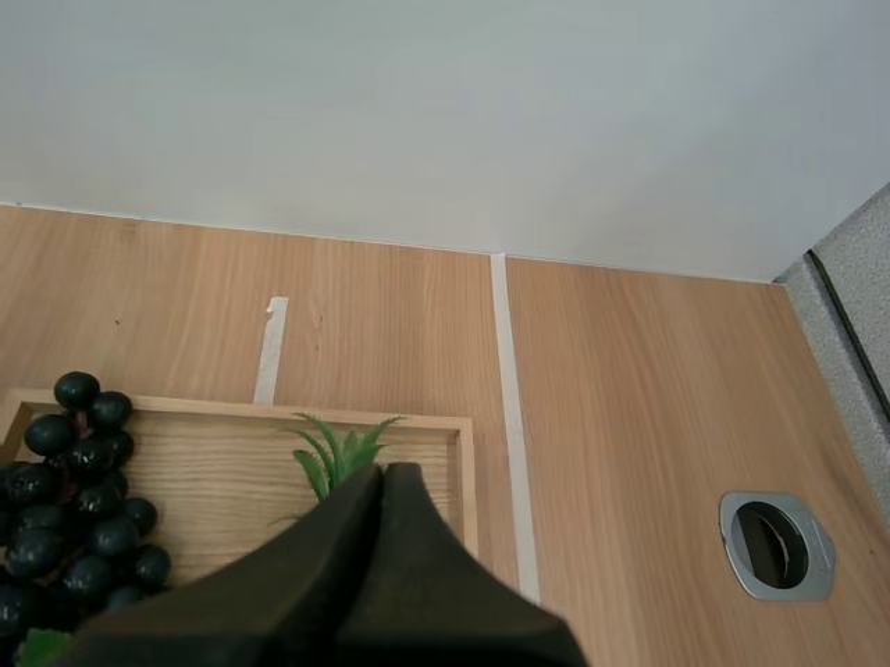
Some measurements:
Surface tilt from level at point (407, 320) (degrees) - 0°
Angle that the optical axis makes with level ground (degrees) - 58°
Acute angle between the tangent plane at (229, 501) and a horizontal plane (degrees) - 0°
